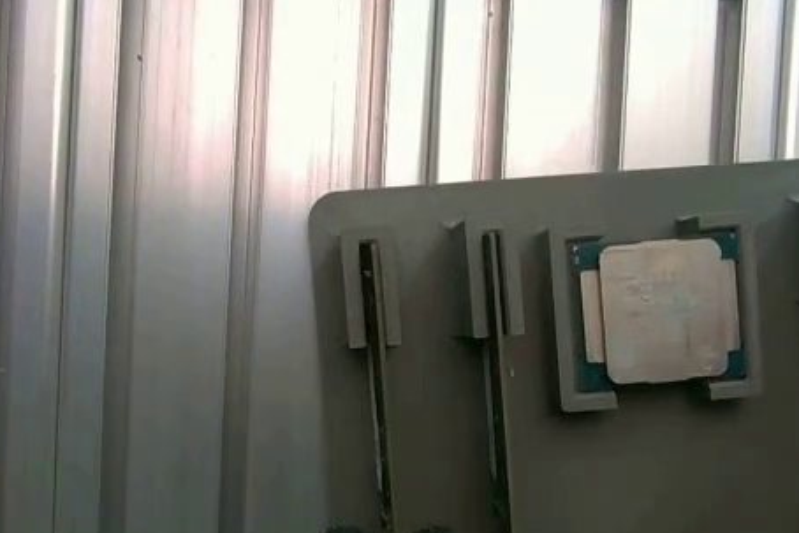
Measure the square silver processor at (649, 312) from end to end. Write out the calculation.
True size ≈ 4.8 cm
Opposite edges: (584, 317), (737, 306)
Size in the image = √((737 − 584)² + (317 − 306)²) = 153 px
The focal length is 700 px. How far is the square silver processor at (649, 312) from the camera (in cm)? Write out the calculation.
Distance = focal length × true size / size in the image = 700 × 4.8 / 153 = 22.0 cm
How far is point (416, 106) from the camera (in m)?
0.230
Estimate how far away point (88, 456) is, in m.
0.228
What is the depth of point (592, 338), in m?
0.212
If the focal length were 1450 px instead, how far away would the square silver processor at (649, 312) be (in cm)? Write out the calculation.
Distance = focal length × true size / size in the image = 1450 × 4.8 / 153 = 45.5 cm
